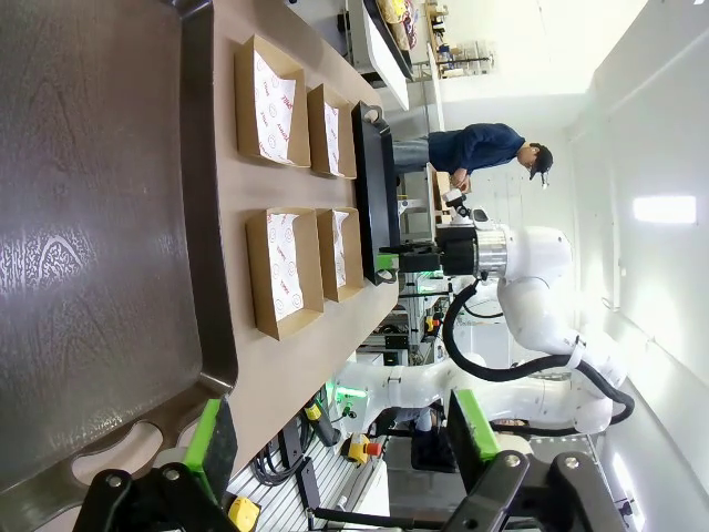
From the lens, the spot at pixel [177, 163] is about 31.3 cm away.
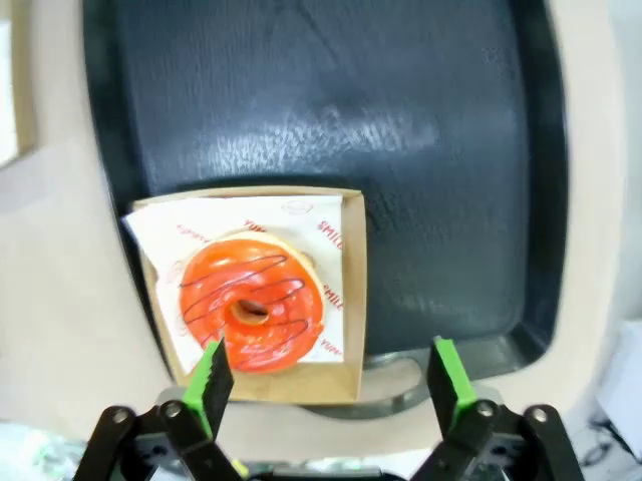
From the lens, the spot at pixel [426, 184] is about 21.4 cm away.
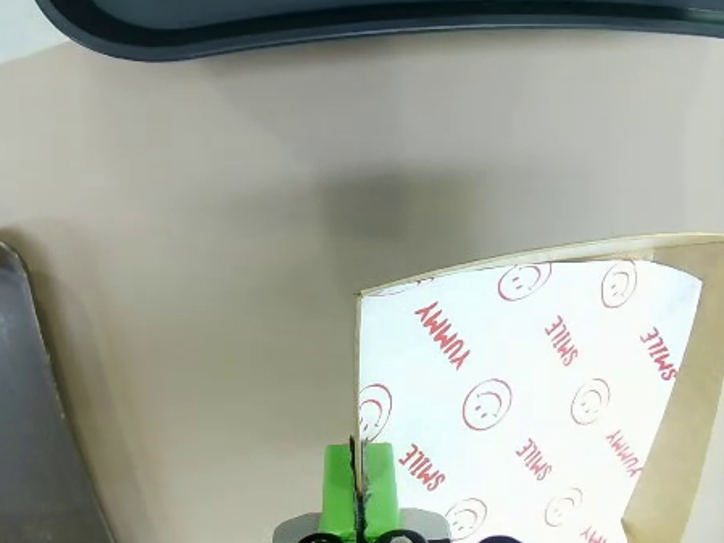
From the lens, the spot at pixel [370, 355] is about 14.4 cm away.
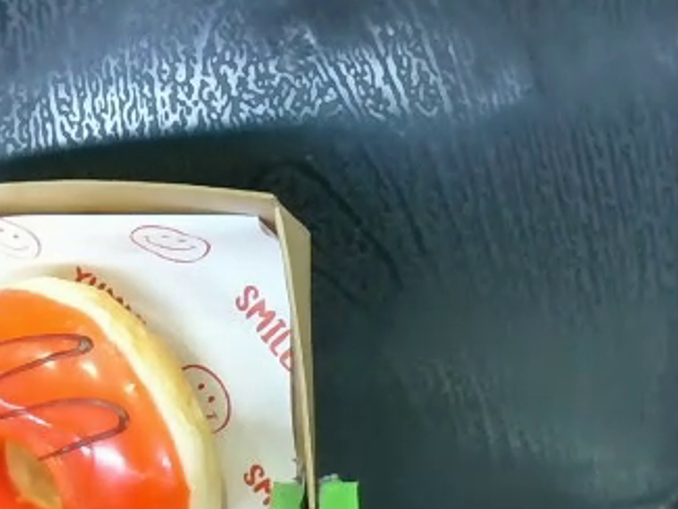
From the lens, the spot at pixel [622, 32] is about 20.2 cm away.
